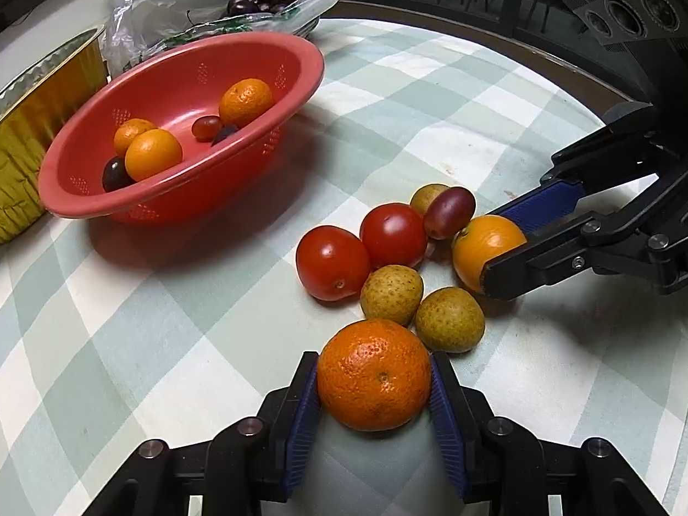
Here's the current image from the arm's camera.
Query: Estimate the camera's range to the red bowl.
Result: approximately 21.1 cm
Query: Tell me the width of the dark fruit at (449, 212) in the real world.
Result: approximately 1.7 cm
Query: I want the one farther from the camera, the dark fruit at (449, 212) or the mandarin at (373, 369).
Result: the dark fruit
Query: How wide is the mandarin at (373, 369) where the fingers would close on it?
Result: approximately 3.6 cm
